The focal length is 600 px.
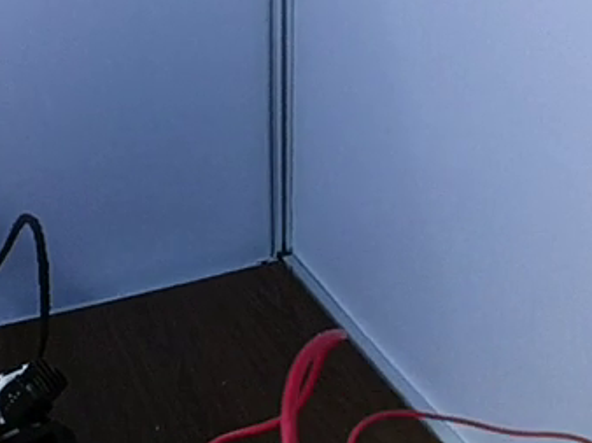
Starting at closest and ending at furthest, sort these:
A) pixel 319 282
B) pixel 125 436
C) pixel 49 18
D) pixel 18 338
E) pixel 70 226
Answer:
1. pixel 125 436
2. pixel 49 18
3. pixel 18 338
4. pixel 70 226
5. pixel 319 282

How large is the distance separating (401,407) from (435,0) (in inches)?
18.67

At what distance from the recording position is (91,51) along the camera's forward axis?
763mm

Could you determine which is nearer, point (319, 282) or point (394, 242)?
point (394, 242)

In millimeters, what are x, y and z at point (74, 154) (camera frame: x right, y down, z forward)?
(-322, -95, 820)

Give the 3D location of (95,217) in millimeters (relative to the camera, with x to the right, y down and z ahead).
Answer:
(-307, -4, 878)

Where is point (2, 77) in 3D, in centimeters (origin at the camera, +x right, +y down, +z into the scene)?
(-39.8, -19.1, 72.1)

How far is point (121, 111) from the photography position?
0.823m

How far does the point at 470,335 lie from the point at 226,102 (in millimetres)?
505

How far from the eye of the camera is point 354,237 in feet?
2.682

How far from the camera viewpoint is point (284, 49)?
34.35 inches

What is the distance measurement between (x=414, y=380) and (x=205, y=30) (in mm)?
566

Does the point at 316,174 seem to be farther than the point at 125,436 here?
Yes

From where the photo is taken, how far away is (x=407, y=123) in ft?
2.140

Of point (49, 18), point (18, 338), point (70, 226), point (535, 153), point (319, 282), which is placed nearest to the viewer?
point (535, 153)

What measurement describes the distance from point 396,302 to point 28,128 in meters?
0.554

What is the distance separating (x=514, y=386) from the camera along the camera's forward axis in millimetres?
570

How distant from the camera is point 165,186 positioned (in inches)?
35.84

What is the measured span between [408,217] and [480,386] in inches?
8.35

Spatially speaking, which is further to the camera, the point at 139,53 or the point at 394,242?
the point at 139,53

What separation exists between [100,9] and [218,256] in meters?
0.459

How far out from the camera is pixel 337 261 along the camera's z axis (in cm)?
88.3

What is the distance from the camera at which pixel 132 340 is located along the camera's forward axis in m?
0.805
